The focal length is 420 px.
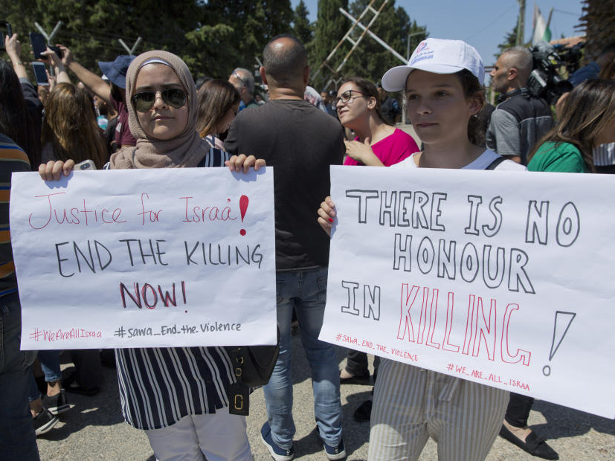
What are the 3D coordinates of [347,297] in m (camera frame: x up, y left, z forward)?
(-0.25, -0.15, 1.60)

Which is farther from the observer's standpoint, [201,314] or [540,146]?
[540,146]

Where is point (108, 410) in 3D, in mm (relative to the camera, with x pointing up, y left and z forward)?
(-1254, 1381, 2927)

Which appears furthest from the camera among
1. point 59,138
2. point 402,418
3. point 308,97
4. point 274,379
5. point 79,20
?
point 79,20

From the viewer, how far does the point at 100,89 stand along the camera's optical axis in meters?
3.44

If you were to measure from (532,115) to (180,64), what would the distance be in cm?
326

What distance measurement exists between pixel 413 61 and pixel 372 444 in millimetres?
1412

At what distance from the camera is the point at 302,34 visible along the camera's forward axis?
55.3 m

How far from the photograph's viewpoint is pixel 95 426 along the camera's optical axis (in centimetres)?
277

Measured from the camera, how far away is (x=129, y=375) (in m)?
1.64

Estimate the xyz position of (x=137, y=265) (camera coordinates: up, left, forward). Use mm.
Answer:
(-131, 629, 1565)

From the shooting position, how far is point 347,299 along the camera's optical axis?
5.24 feet

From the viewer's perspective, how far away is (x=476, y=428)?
1.43 m

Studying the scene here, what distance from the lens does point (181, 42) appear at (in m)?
23.6

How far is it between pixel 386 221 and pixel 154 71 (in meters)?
1.02

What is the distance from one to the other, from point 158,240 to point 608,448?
2.78m

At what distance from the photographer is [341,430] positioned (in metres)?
2.42

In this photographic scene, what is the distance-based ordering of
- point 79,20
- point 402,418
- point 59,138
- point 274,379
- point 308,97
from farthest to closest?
1. point 79,20
2. point 308,97
3. point 59,138
4. point 274,379
5. point 402,418

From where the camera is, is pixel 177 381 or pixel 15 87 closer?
pixel 177 381

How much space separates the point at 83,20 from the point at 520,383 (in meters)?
27.4

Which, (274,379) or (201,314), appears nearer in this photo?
(201,314)

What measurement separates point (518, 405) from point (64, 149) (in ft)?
10.9

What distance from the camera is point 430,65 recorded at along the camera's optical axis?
56.4 inches
